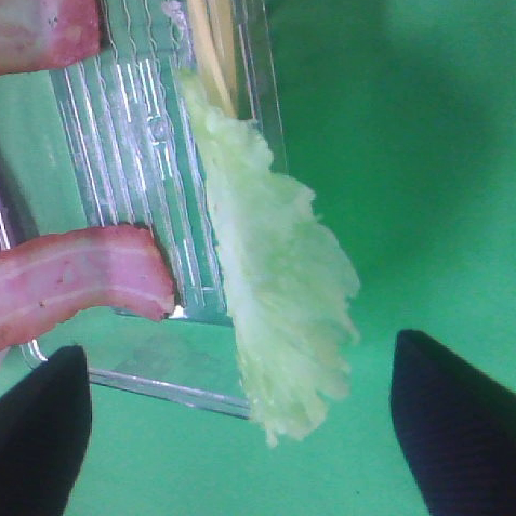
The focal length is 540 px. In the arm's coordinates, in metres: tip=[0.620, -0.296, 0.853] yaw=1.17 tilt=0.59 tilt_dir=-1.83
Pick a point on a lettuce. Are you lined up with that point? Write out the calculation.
Lettuce: at (289, 277)
Going straight down, the gripper lands at: (301, 302)
Error right in the picture ≈ -0.004 m
Error up in the picture ≈ 0.006 m
Picture right, in the arm's axes = (cos(yaw), sin(yaw)) = (cos(1.17), sin(1.17)) = (0.390, 0.921)
Picture up, in the arm's axes = (-sin(yaw), cos(yaw)) = (-0.921, 0.390)
Move = error right × picture right + error up × picture up = -0.004 × (0.390, 0.921) + 0.006 × (-0.921, 0.390) = (-0.007, -0.001) m
New position = tip + move = (0.620, -0.296) + (-0.007, -0.001) = (0.613, -0.297) m
Distance to move = √((-0.007)² + (-0.001)²) = 0.007 m
Lined up (within 0.02 m)? 0.007 < 0.02, so yes
